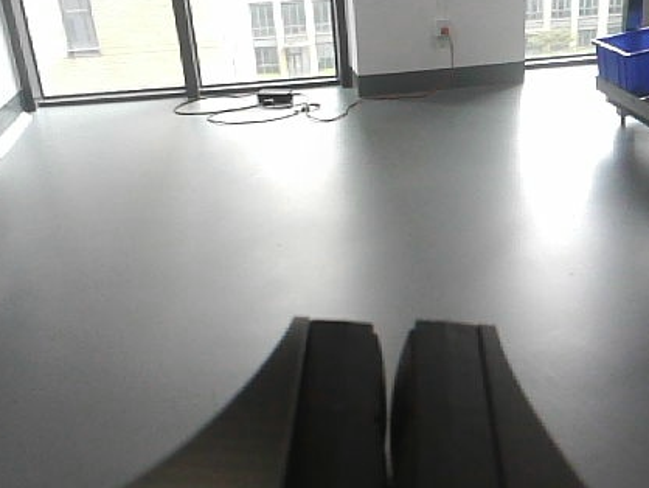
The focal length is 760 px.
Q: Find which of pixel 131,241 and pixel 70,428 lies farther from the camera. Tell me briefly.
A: Pixel 131,241 is more distant.
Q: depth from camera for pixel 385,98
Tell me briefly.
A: Approximately 382 cm.
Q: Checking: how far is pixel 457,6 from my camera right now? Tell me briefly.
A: About 377 cm.
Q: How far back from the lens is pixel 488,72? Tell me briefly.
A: I'd estimate 389 cm.
